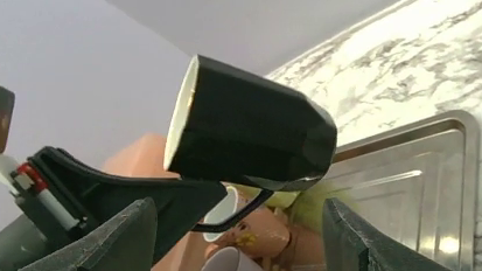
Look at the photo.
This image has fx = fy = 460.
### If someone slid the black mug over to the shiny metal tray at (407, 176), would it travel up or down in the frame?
down

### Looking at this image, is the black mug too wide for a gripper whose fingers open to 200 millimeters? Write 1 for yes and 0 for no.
0

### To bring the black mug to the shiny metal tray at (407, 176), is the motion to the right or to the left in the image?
right

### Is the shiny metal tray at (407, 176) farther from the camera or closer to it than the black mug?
farther

